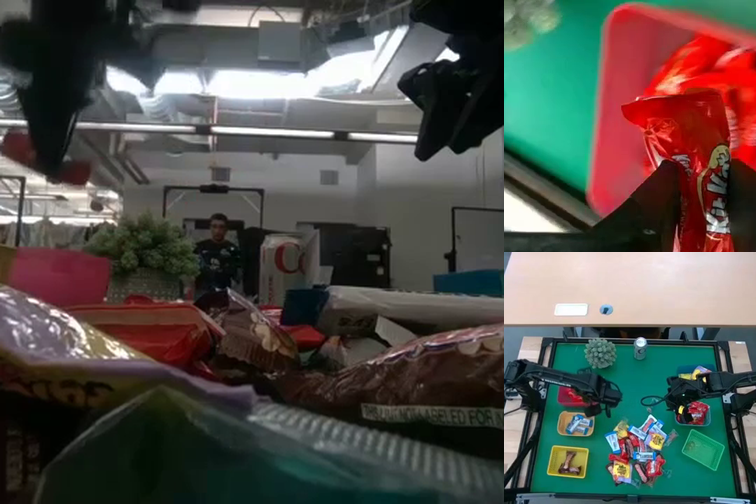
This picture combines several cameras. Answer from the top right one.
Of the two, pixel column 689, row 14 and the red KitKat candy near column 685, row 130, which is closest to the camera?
red KitKat candy near column 685, row 130
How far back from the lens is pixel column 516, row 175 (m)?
0.435
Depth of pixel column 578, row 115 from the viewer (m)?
0.339
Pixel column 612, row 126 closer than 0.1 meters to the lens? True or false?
False
